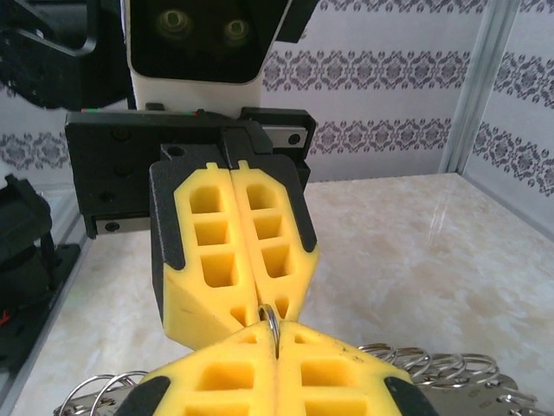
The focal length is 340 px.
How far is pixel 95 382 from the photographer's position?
324 mm

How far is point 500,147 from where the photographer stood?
2.193 ft

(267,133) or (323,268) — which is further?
(323,268)

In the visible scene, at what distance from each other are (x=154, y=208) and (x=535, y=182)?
70.1 cm

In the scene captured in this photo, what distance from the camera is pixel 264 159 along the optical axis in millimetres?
127

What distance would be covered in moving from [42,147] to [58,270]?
301 mm

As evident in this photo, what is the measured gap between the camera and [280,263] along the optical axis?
0.376ft

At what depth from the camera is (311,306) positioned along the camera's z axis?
41.1cm

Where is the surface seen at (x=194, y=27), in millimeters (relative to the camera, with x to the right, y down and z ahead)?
(-24, -53, 96)

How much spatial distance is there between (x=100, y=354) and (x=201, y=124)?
0.325m

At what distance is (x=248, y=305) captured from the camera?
9.8 centimetres

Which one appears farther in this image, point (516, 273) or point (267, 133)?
point (516, 273)

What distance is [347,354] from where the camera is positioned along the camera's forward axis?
72mm

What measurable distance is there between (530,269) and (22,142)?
853 mm

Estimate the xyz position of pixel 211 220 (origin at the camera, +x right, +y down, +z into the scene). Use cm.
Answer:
(-2.1, 0.3, 10.7)

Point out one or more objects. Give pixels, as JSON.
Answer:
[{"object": "ring", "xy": [273, 318]}]

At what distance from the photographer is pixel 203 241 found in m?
0.109

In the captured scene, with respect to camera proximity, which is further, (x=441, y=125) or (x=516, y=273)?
(x=441, y=125)
